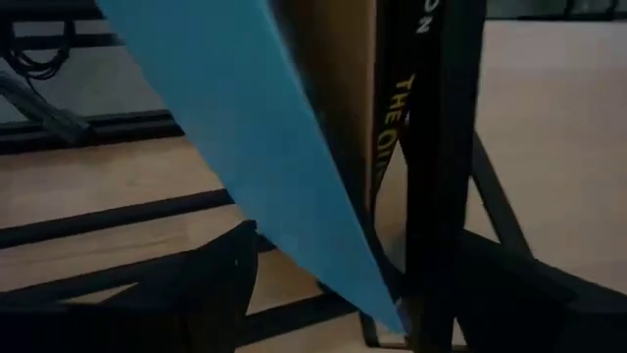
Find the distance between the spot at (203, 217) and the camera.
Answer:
In camera coordinates, the spot at (203, 217) has a depth of 0.284 m.
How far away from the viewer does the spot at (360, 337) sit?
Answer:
The spot at (360, 337) sits 0.262 m from the camera.
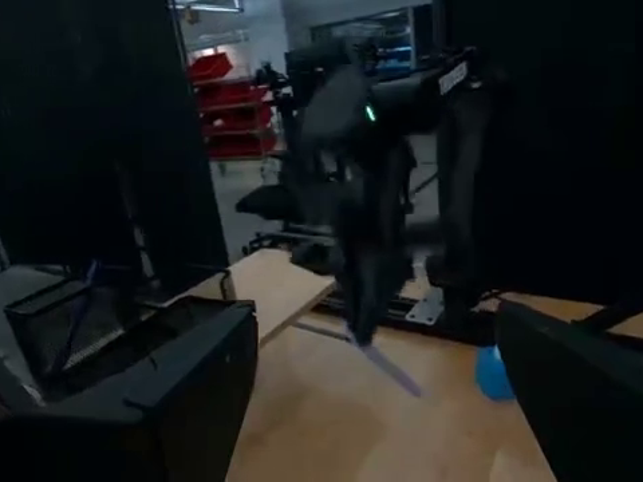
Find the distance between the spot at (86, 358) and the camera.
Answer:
In camera coordinates, the spot at (86, 358) has a depth of 0.478 m.
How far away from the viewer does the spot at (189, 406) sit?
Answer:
The spot at (189, 406) sits 0.068 m from the camera.
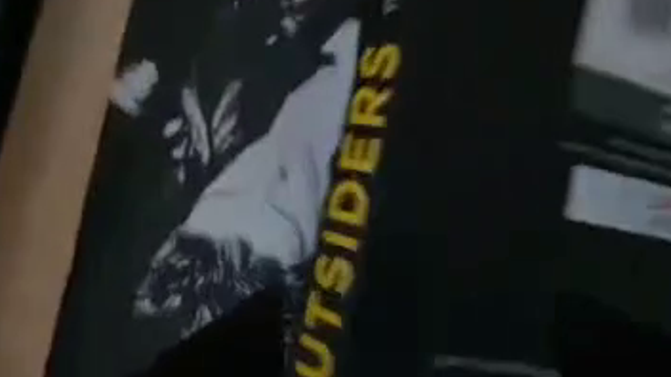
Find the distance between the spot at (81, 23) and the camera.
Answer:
In camera coordinates, the spot at (81, 23) has a depth of 0.217 m.
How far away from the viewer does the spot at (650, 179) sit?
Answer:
The spot at (650, 179) sits 0.141 m from the camera.
